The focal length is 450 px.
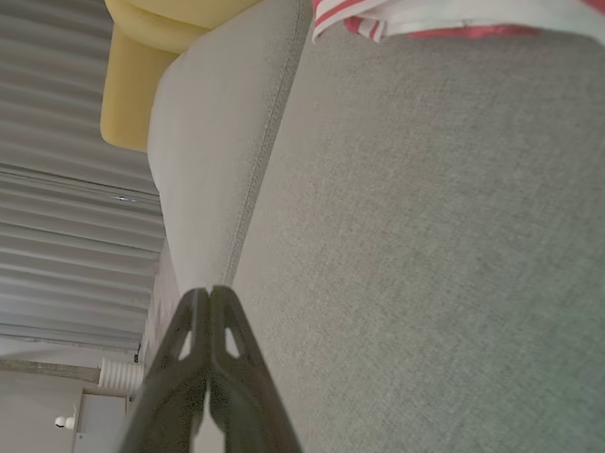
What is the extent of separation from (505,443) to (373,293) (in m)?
0.08

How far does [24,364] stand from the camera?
9.808 ft

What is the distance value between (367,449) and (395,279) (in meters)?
0.07

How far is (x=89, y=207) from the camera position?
344.6 cm

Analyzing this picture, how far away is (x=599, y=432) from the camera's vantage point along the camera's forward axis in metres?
0.12

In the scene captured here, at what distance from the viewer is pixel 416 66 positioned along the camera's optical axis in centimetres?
22.1

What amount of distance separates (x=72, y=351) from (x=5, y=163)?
169.6 cm

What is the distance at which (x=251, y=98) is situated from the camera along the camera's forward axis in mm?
593

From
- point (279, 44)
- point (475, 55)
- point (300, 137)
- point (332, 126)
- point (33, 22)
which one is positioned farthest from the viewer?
point (33, 22)

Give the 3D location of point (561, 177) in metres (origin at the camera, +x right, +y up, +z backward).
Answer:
(0.073, 0.014, -0.148)

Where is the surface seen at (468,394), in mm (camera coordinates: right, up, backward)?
(53, -55, -155)

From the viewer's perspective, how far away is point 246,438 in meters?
0.06

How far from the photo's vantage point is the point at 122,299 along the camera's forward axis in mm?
3779

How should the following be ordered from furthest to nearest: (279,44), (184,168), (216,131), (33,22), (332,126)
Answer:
(33,22) → (184,168) → (216,131) → (279,44) → (332,126)

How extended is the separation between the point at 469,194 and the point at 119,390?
3359mm

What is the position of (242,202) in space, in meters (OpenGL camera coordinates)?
(-0.079, 0.032, -0.594)

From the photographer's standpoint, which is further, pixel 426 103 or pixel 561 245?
pixel 426 103

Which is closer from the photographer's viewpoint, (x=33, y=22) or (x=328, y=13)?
(x=328, y=13)

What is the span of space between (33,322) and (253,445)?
429.6 cm

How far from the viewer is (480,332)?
0.16 m

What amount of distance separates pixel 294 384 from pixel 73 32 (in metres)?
3.58

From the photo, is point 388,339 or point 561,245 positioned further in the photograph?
point 388,339

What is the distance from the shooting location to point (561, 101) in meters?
0.15
